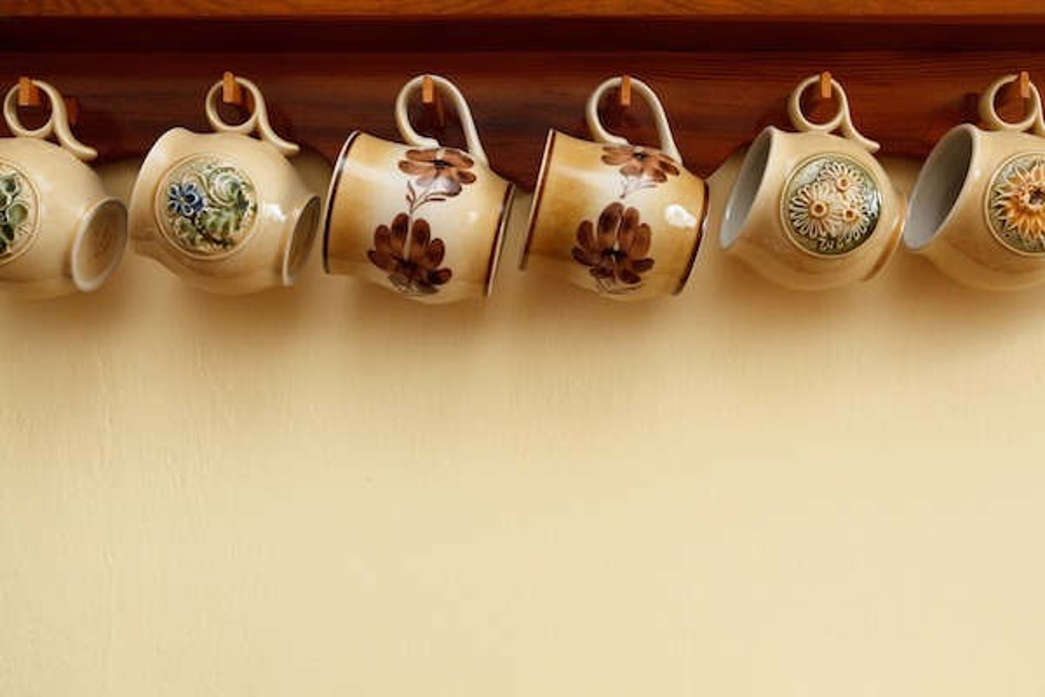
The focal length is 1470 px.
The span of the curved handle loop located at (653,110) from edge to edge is 36 mm.
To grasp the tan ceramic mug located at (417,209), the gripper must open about 100 mm.
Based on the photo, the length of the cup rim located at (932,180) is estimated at 80 mm.
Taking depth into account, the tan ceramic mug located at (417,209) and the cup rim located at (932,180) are 302 mm apart.
